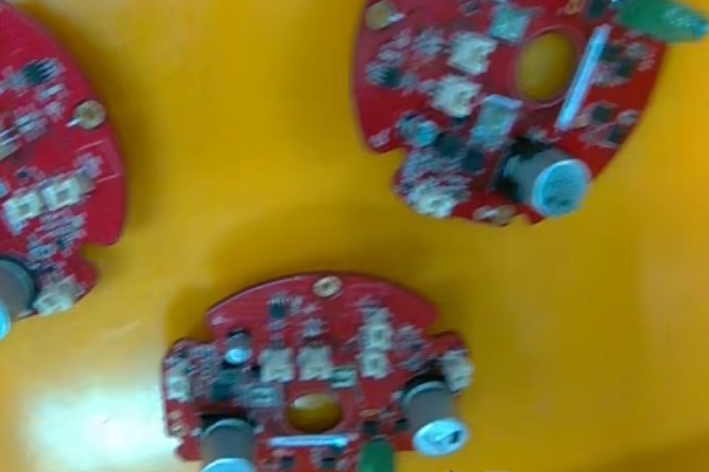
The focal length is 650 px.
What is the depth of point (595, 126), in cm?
18.1
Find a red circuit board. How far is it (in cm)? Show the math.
Location: (363, 343)
Edge pixels: (163, 380), (469, 380)
Apparent span = 469 - 163 = 306 px
True span ≈ 9.2 cm
Depth = focal length * true span / apparent span = 650 * 9.2 / 306 = 19.5 cm
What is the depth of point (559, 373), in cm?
21.6
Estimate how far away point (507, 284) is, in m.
0.20
